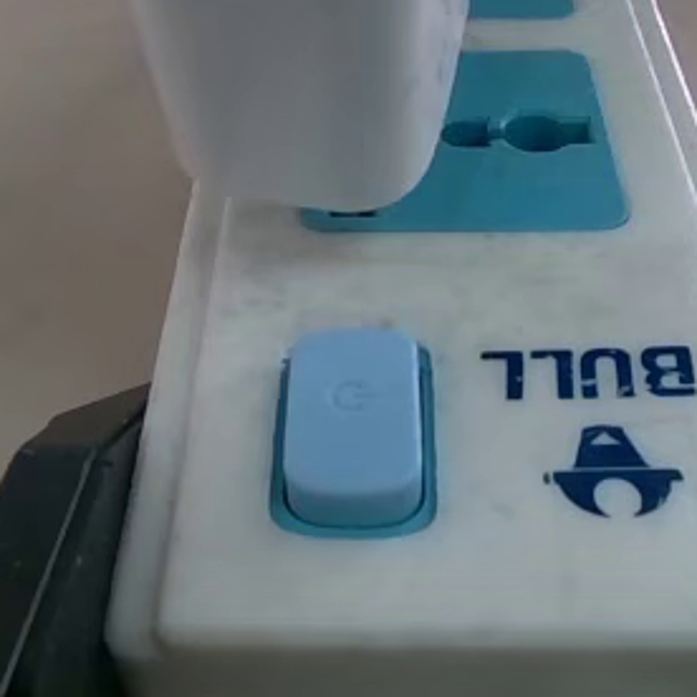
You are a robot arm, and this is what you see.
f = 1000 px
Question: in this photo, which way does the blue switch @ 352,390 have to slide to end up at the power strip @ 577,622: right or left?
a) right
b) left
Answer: a)

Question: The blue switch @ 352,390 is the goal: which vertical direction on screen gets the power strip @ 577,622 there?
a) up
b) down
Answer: a)

